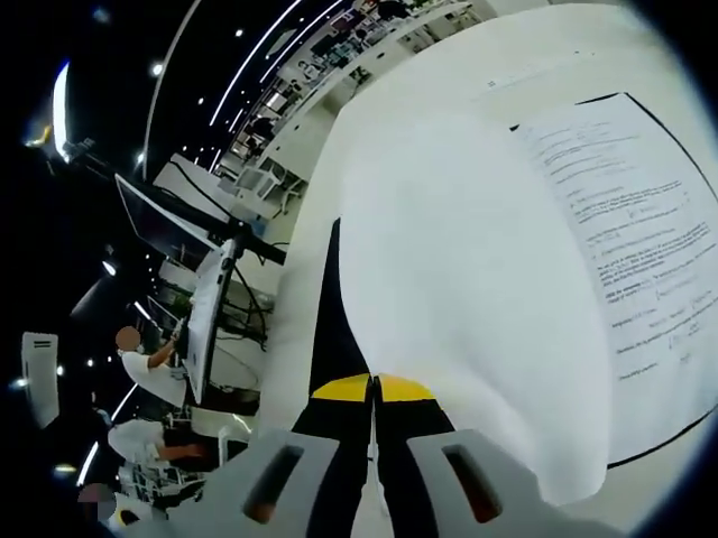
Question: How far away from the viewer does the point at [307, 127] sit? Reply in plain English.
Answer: About 198.6cm from the camera.

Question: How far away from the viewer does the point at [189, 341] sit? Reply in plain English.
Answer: About 42.2cm from the camera.

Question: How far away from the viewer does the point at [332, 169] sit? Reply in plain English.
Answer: About 50.3cm from the camera.

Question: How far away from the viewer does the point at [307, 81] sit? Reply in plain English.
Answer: About 398.6cm from the camera.

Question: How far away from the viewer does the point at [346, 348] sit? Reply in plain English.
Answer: About 24.6cm from the camera.

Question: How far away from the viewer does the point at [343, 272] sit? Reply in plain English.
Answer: About 30.3cm from the camera.

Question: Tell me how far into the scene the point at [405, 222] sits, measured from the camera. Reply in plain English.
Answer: The camera is 25.7cm from the point at [405, 222].

